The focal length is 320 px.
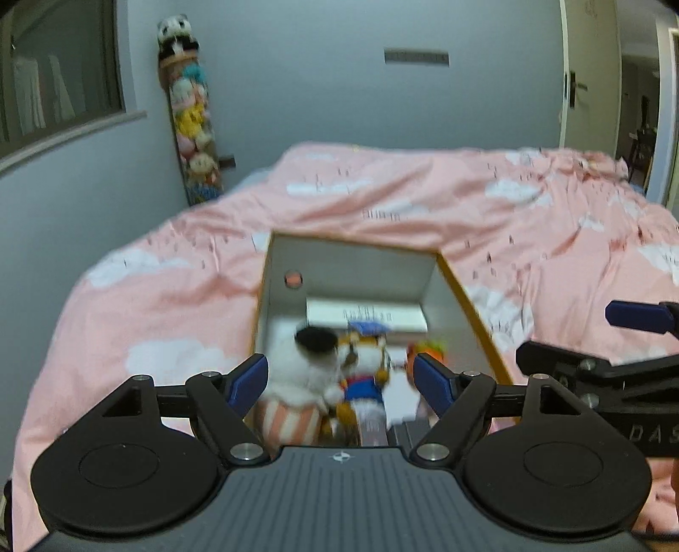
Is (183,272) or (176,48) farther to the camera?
(176,48)

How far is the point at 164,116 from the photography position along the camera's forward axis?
1612 mm

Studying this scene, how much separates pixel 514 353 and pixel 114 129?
186.4 centimetres

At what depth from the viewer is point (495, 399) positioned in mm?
85

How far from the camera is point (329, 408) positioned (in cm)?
26.1

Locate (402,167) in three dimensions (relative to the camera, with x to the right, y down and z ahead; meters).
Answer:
(0.159, -0.301, 0.765)

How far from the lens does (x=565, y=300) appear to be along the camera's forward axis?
385 millimetres

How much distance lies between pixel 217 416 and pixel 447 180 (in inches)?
29.71

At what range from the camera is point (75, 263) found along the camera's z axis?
3.406 feet

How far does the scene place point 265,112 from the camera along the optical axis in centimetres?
183.4

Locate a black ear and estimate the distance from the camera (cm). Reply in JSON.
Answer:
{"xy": [316, 339], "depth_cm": 26.4}

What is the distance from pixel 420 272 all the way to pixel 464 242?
0.712 feet

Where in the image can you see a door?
[594, 85]

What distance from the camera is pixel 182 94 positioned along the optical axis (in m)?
1.549

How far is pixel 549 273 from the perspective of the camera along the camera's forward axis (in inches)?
17.27

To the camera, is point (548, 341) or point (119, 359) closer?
point (119, 359)

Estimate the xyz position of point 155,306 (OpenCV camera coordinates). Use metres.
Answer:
(-0.224, 0.026, 0.337)

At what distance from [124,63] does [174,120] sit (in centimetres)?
57.2

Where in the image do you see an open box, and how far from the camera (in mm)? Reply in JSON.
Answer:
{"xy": [462, 299], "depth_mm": 333}

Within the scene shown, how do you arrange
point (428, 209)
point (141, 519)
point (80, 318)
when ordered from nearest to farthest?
point (141, 519) < point (80, 318) < point (428, 209)
